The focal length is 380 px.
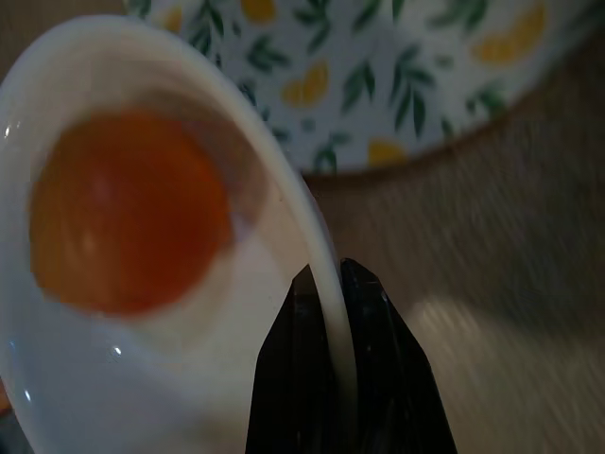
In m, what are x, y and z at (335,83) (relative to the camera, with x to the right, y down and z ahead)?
(0.013, -0.060, 0.154)

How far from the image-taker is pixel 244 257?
133mm

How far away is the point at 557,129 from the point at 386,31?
7.2 cm

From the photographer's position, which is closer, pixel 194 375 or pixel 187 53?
pixel 187 53

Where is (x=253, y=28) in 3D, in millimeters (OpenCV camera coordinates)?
(-23, -91, 168)

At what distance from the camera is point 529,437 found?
141 mm

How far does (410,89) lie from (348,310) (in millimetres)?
102

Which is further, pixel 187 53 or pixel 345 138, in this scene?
pixel 345 138

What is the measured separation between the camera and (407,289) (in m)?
0.155

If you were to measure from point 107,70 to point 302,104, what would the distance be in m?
0.077

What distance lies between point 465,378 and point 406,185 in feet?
0.263

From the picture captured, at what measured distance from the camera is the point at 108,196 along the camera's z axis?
106 mm

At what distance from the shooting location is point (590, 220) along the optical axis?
12.9 centimetres

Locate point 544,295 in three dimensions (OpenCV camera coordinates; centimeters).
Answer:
(8.8, 2.4, 13.6)

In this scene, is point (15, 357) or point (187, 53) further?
point (15, 357)

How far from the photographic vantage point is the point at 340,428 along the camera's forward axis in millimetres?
68

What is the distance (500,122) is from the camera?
0.443 ft

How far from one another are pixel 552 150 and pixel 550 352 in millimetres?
73

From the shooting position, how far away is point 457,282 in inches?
5.80

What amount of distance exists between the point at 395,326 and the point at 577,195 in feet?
0.331

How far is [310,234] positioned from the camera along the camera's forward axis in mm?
74
